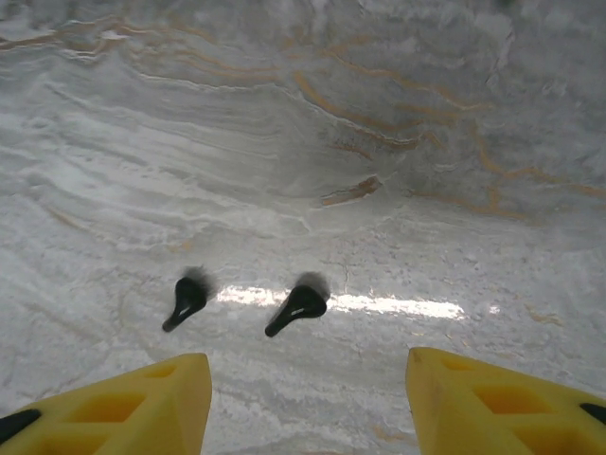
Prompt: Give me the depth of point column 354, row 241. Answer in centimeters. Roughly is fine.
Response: 15 cm.

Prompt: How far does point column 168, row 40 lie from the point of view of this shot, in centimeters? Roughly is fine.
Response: 14 cm.

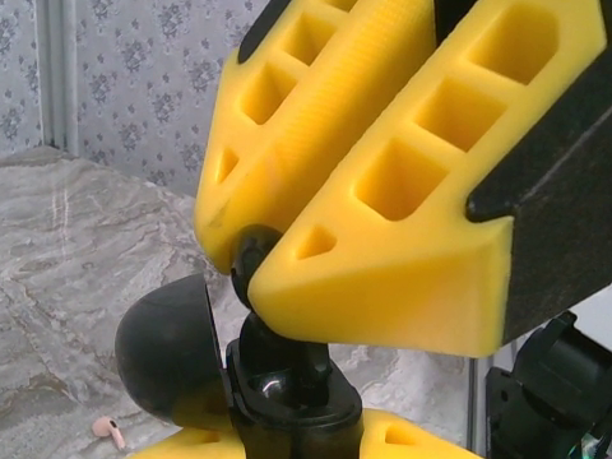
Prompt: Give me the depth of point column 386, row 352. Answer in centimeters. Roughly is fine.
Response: 55 cm.

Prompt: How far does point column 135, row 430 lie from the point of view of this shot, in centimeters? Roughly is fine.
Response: 39 cm.

